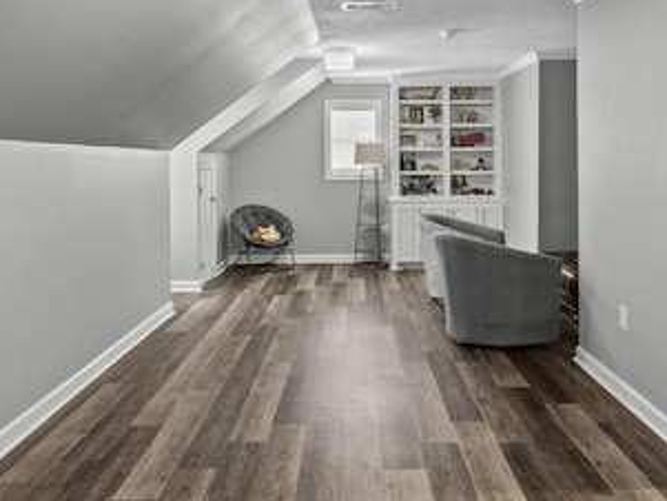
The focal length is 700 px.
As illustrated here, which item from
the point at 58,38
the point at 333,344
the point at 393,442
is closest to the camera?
the point at 58,38

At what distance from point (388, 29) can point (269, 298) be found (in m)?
2.68

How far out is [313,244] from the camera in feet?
28.2

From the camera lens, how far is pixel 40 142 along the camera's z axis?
3330 mm

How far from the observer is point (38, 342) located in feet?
11.2

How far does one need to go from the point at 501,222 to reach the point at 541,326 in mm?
3388

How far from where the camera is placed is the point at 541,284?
4644mm

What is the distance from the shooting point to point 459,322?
470cm

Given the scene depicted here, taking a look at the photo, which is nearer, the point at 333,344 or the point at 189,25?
the point at 189,25

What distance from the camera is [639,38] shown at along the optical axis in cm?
324

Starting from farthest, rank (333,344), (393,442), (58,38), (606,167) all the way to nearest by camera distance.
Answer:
(333,344) → (606,167) → (393,442) → (58,38)

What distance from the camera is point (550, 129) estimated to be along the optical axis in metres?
6.42

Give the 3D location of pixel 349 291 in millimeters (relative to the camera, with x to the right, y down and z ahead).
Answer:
(153, 366, 6754)

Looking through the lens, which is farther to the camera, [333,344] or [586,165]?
[333,344]

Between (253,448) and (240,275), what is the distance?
184 inches

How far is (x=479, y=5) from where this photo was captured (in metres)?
4.31

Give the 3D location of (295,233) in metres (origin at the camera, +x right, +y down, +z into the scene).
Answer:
(-0.45, -0.23, 8.56)

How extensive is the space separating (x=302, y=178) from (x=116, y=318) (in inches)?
170

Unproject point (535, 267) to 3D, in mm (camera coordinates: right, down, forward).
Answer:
(1323, 96, 4600)

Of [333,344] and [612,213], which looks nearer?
[612,213]

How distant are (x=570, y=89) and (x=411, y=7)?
2.65 m

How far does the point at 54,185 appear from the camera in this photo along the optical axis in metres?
3.48

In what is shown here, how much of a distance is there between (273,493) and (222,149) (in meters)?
5.81
